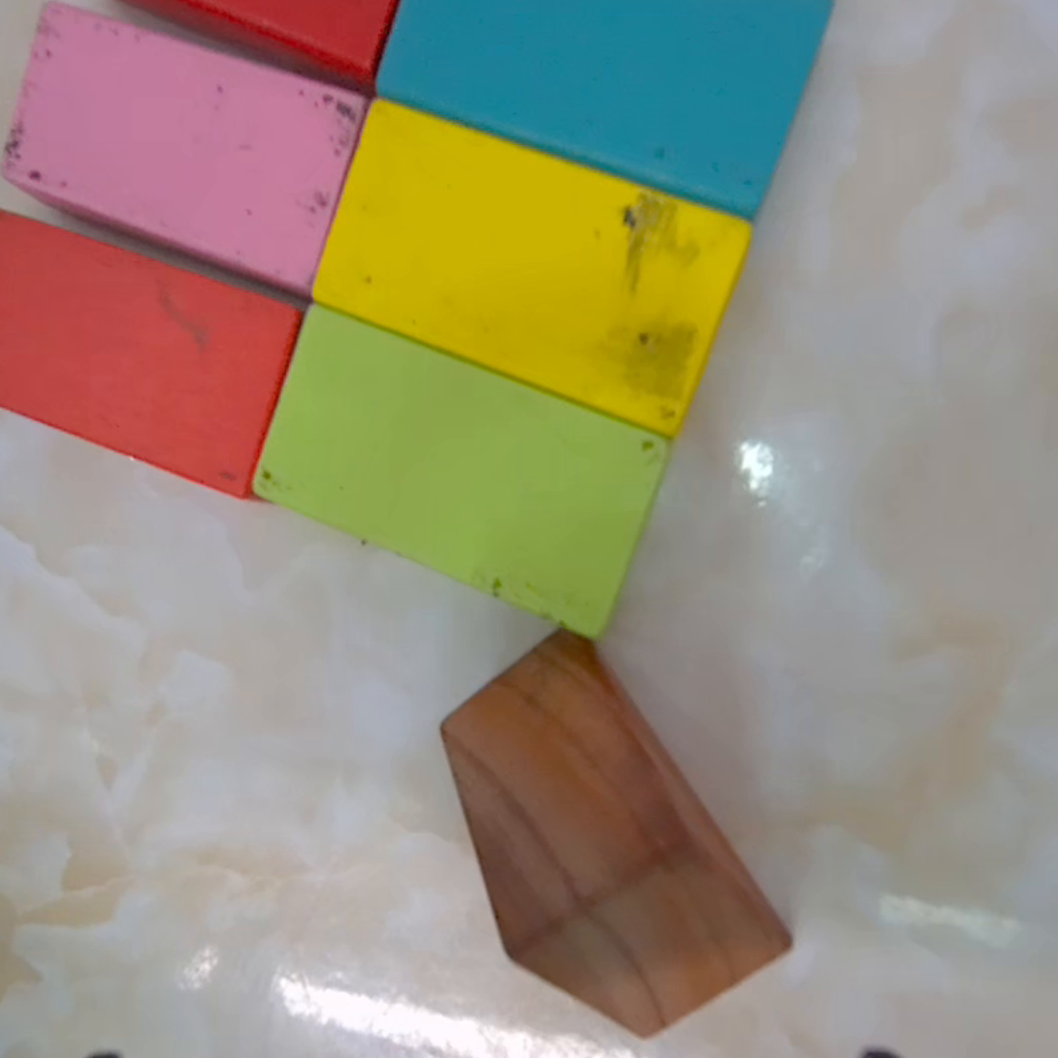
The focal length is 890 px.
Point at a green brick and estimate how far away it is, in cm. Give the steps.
Position in the image: (485, 478)
Endpoints: (280, 403), (637, 542)
Size in pixels = √((637 − 280)² + (542 − 403)²) = 383 px
Physical size ≈ 5.9 cm
Depth = focal length × physical size / size in pixels = 890 × 5.9 / 383 = 13.7 cm
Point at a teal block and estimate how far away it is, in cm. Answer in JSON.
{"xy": [636, 56], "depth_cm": 12.7}
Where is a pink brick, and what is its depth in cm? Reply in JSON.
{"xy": [184, 145], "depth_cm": 14.2}
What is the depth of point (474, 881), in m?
0.153
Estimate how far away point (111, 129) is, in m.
0.145
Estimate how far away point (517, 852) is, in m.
0.127
